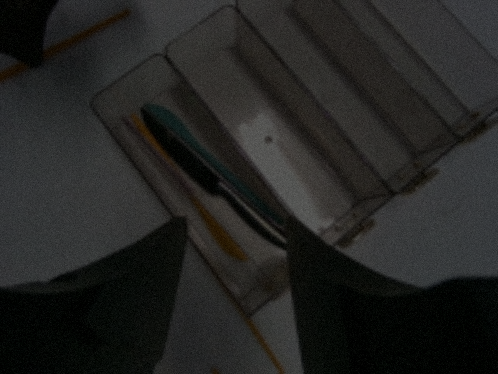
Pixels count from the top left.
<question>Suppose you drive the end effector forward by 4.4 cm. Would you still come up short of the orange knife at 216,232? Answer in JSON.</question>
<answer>{"result": true}</answer>
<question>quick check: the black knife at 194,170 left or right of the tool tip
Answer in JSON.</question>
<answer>{"result": "left"}</answer>
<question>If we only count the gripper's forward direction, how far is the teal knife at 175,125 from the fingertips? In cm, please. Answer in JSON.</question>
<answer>{"result_cm": 17.0}</answer>
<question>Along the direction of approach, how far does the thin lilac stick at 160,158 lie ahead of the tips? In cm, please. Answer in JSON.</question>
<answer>{"result_cm": 13.5}</answer>
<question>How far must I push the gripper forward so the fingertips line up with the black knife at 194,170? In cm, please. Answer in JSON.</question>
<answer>{"result_cm": 12.9}</answer>
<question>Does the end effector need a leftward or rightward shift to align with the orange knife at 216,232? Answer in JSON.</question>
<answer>{"result": "left"}</answer>
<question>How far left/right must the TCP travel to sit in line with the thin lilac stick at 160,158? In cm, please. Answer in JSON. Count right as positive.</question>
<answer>{"right_cm": -8.3}</answer>
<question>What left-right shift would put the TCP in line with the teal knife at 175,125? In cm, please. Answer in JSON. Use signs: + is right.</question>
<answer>{"right_cm": -7.1}</answer>
